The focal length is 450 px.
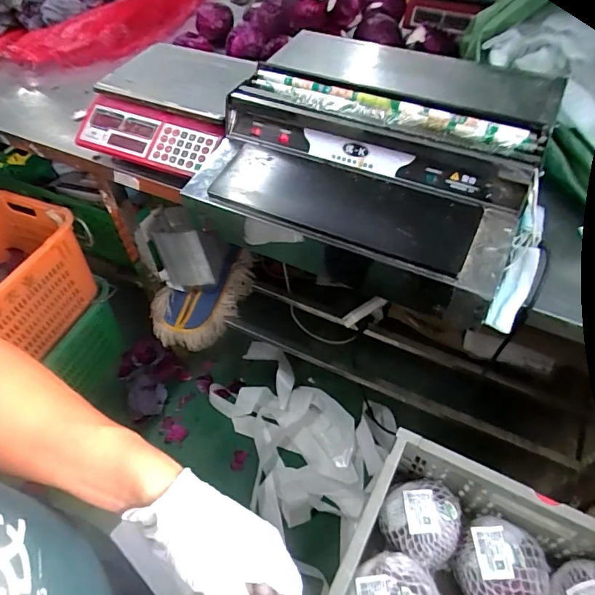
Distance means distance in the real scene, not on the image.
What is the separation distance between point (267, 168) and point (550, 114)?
1.409 ft

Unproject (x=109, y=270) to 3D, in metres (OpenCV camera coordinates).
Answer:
(-0.588, -0.085, 1.415)

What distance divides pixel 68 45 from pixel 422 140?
102.7cm

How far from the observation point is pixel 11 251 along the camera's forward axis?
145.3cm

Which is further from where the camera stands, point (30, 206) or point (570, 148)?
point (30, 206)

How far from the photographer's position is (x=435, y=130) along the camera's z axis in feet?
2.201

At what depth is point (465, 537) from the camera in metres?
0.622

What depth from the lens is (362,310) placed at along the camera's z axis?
117.3 cm

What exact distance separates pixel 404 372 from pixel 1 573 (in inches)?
54.10

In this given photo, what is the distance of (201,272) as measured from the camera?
1229mm

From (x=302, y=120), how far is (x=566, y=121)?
482 millimetres

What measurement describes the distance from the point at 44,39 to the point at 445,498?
1.389 m

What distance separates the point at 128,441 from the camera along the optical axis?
354 mm

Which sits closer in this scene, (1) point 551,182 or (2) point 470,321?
(1) point 551,182

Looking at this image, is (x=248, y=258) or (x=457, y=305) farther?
(x=248, y=258)

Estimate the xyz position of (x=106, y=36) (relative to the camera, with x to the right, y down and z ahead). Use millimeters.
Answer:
(-511, -697, 1209)

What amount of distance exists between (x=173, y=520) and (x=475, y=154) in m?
0.585

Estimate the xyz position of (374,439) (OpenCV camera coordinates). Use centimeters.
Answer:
(23.8, 43.7, 138.9)

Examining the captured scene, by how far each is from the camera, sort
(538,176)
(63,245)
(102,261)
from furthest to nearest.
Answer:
(102,261)
(63,245)
(538,176)

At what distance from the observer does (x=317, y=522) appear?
1258mm

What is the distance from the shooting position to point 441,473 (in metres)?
0.670

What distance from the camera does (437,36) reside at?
0.993 m

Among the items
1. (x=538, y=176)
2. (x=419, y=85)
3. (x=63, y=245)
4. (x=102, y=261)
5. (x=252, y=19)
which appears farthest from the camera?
(x=102, y=261)
